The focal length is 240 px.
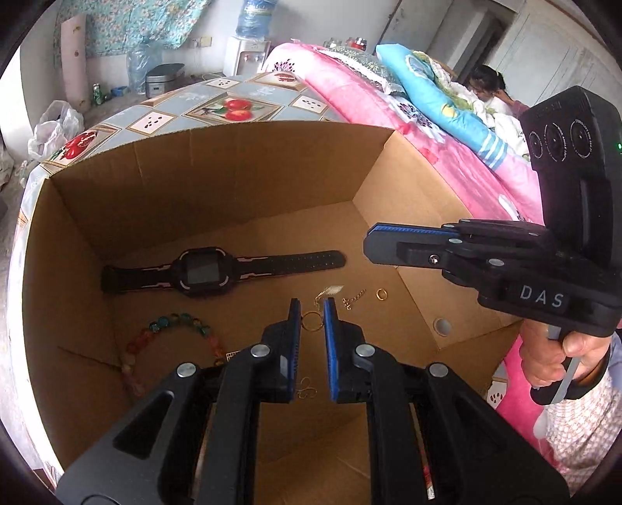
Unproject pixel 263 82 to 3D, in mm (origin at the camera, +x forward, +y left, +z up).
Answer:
(432, 111, 366)

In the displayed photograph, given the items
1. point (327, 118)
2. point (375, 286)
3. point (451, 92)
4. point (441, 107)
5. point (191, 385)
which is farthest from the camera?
point (451, 92)

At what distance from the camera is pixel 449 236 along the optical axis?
0.106 metres

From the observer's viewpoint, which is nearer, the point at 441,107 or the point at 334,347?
the point at 334,347

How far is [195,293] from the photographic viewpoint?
17.2cm

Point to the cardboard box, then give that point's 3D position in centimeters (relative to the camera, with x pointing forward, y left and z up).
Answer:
(241, 163), at (17.0, 5.5, 6.4)

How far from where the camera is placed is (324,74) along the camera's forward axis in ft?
1.634

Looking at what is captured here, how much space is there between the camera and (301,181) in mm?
220

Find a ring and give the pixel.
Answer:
(311,321)

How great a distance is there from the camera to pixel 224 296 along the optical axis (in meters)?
0.187

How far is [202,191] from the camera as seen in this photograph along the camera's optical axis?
171 millimetres

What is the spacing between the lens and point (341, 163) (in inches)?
8.75

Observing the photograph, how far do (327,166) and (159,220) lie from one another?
15.8 cm

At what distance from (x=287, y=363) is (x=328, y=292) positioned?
144 mm

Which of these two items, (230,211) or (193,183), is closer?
(193,183)

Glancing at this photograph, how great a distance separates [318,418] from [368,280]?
5.63 inches

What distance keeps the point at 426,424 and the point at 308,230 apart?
0.698 feet

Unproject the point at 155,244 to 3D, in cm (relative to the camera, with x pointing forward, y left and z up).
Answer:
(18.4, 14.4, 0.2)

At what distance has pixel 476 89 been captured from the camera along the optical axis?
0.934 meters
